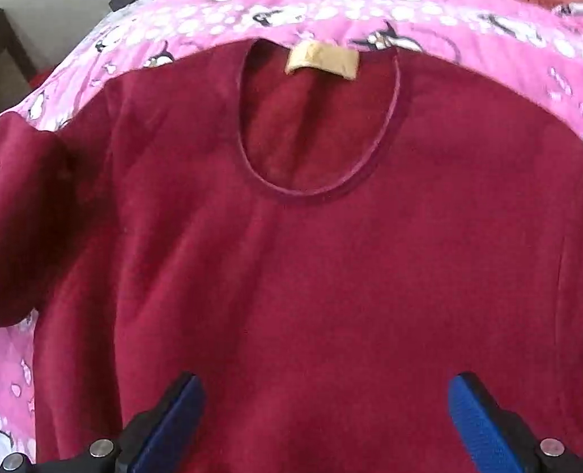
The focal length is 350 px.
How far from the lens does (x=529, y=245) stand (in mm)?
135

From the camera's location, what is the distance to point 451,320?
0.450 feet

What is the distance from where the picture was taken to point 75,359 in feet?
0.51

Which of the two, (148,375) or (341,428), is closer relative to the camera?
(341,428)

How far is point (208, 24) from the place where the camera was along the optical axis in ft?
0.88

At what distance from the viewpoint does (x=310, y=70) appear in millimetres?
187

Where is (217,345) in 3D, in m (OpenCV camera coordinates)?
(-0.035, 0.050, 0.156)

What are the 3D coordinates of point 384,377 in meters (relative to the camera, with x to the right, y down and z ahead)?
(0.039, 0.059, 0.135)

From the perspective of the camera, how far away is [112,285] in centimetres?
18.1

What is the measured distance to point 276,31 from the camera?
0.773 feet

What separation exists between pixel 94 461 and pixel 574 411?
0.18m

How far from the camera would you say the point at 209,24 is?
26.7 centimetres

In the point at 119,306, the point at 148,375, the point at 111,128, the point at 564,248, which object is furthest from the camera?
the point at 111,128

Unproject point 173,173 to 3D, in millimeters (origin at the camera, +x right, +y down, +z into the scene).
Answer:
(-70, -38, 197)

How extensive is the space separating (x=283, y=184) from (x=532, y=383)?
158mm

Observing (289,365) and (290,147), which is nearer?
(289,365)

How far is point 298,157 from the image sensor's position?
7.39 inches

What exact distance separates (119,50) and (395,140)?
0.28m

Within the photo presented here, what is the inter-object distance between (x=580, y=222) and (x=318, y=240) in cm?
13.2

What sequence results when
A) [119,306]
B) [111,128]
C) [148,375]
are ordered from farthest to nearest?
[111,128] > [119,306] > [148,375]

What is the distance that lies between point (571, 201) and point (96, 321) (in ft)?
0.84

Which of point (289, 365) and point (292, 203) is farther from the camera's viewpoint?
point (292, 203)

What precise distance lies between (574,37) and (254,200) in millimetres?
307
